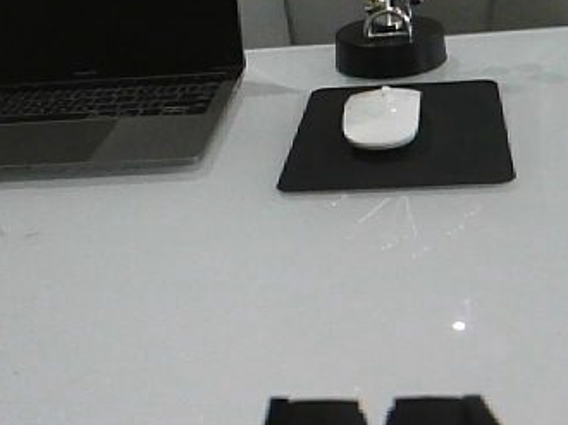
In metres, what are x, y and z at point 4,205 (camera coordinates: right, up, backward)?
(-0.194, 0.004, -0.616)

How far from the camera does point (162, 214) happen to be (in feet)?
1.892

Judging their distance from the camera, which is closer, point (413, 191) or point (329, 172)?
point (413, 191)

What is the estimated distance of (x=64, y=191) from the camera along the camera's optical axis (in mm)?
626

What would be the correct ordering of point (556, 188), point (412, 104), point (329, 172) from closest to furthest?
point (556, 188)
point (329, 172)
point (412, 104)

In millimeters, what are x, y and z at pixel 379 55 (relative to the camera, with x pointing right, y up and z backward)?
(86, 142, -765)

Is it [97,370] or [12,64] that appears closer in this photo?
[97,370]

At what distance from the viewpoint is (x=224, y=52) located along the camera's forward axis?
0.811 meters

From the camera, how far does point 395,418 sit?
107 mm

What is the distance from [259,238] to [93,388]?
0.152 meters

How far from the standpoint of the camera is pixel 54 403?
0.411 m

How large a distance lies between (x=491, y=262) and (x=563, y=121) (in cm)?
21.6

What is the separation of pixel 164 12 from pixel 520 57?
33.5cm

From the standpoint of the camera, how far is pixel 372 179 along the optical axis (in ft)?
1.914

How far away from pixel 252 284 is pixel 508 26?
0.598 metres

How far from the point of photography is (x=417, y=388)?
38.5 cm

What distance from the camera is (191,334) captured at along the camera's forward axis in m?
0.447

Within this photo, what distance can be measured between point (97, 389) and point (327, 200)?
0.696 ft

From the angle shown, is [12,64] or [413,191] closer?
[413,191]

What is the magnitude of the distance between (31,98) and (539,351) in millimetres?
550

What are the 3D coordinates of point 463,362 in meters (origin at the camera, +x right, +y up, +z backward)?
(0.086, -0.071, -0.397)

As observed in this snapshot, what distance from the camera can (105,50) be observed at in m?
0.825

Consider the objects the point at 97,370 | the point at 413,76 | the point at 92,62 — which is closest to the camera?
the point at 97,370
